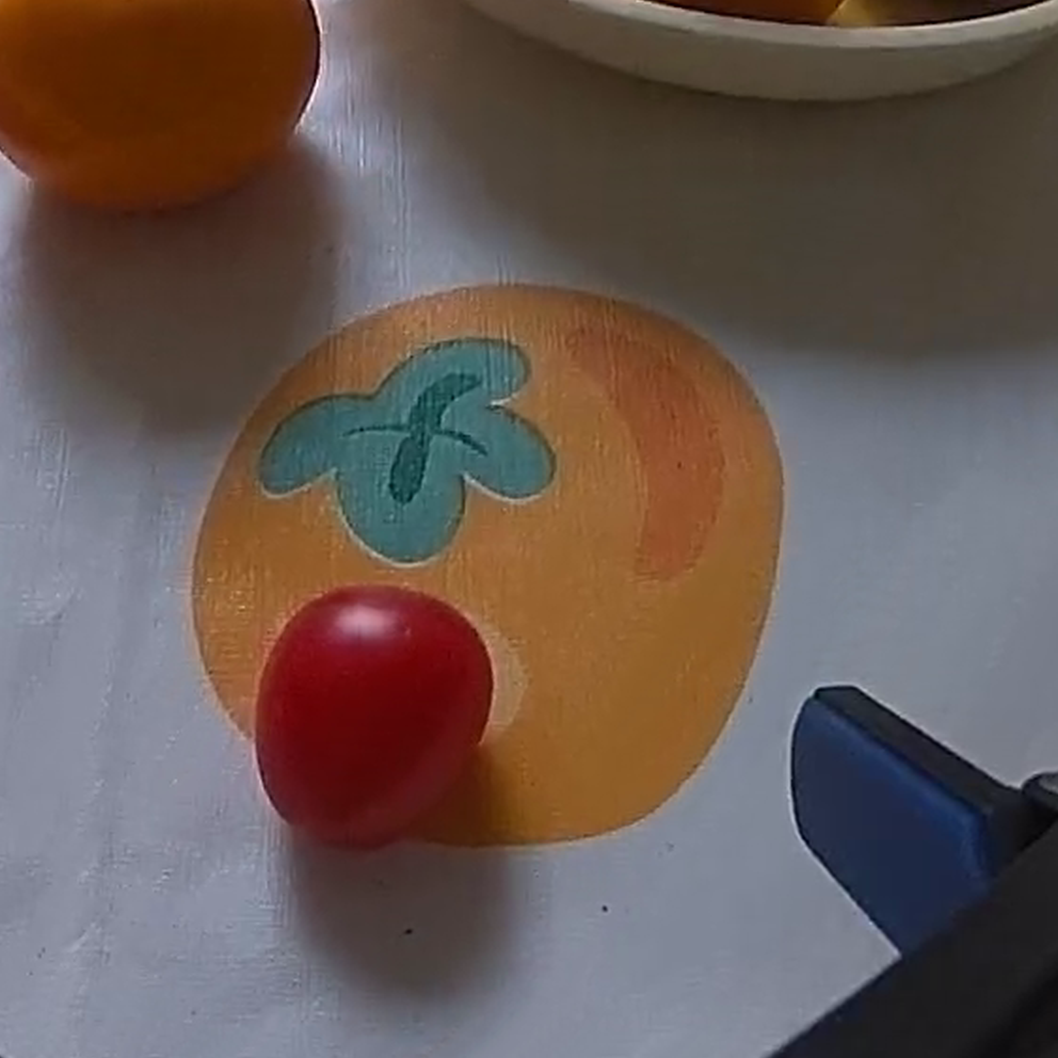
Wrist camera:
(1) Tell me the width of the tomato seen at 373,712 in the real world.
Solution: It measures about 1.2 inches.
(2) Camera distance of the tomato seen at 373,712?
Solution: Approximately 6.8 inches.
